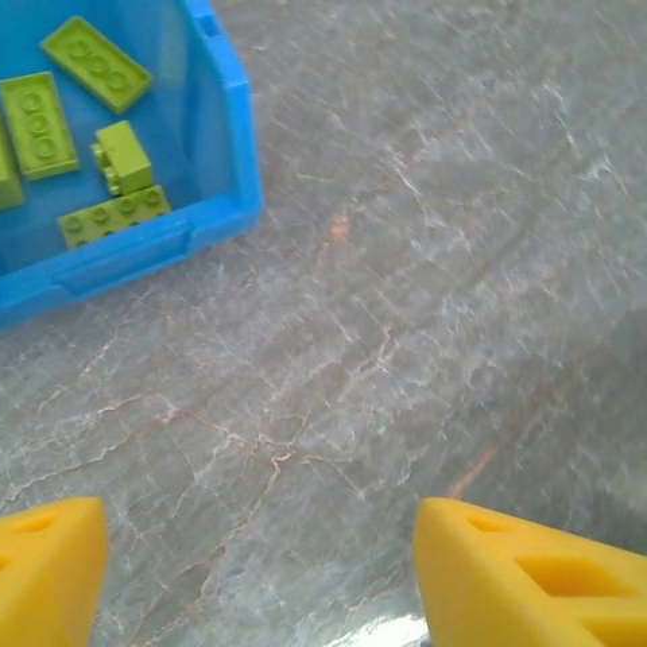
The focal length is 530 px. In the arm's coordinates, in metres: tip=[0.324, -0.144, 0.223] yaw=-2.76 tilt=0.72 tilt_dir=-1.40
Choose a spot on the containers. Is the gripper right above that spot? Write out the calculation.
Containers: pixel (97, 263)
Spot straight below the gripper: (196, 479)
Offset right in the image ~ -0.053 m
Offset up in the image ~ 0.105 m
Image right, in the arm's axes = (cos(yaw), sin(yaw)) = (cos(-2.76), sin(-2.76)) = (-0.928, -0.372)
Image up, in the arm's axes = (-sin(yaw), cos(yaw)) = (0.372, -0.928)
Move = offset right * image right + offset up * image up = -0.053 * (-0.928, -0.372) + 0.105 * (0.372, -0.928) = (0.088, -0.078) m
New position = tip + move = (0.324, -0.144) + (0.088, -0.078) = (0.412, -0.222) m
Distance to move = sqrt(0.088**2 + (-0.078)**2) = 0.118 m
Lined up (within 0.02 m)? 0.118 >= 0.02, so no
